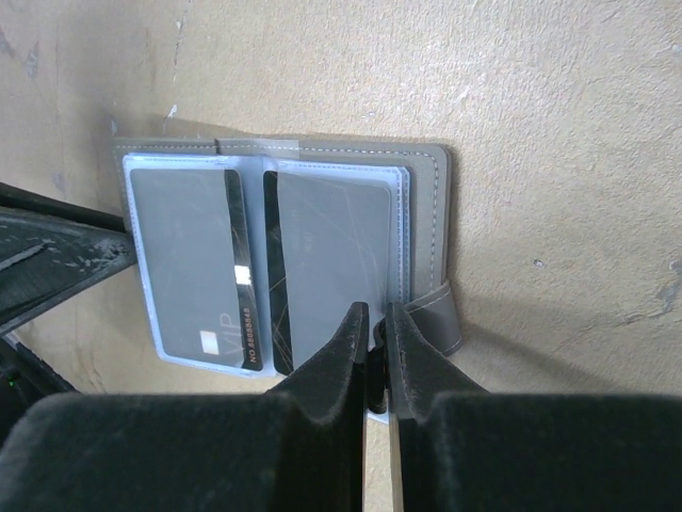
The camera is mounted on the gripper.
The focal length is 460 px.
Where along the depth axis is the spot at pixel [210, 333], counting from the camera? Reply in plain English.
Roughly 20.6 centimetres from the viewpoint.
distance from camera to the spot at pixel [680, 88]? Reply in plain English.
Its depth is about 9.8 centimetres.
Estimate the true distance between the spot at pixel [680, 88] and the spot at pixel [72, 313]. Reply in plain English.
The distance is about 38.2 centimetres.
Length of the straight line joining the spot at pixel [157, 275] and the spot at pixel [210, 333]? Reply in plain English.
Around 3.5 centimetres, point to point.
